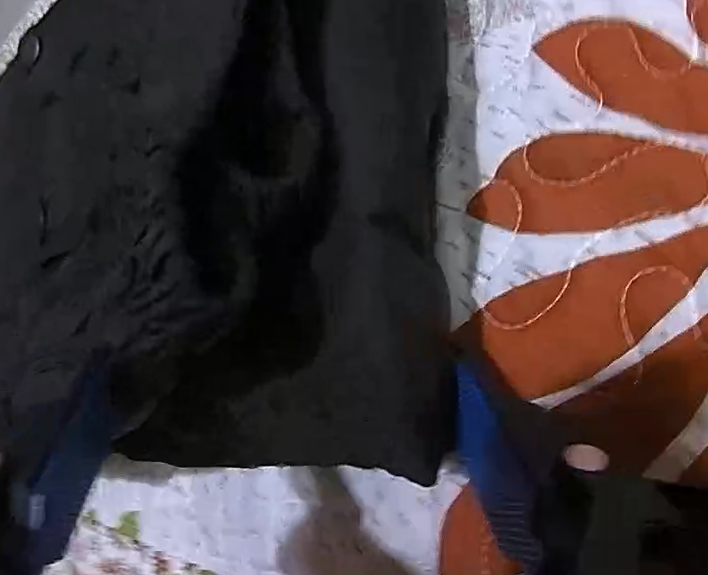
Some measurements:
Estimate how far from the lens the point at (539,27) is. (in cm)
13.3
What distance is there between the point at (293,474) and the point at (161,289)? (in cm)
7.5
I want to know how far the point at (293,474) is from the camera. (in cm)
16.7
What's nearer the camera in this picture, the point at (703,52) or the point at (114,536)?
point at (703,52)
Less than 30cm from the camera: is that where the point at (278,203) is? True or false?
true
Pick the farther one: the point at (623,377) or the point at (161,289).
point at (161,289)
